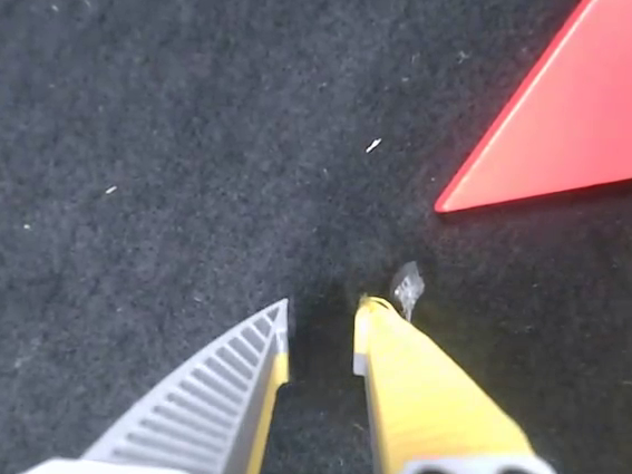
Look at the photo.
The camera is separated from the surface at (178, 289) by 13 cm.
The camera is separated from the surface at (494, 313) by 13 cm.
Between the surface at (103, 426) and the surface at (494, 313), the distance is 11 cm.
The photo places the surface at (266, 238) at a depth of 13 cm.
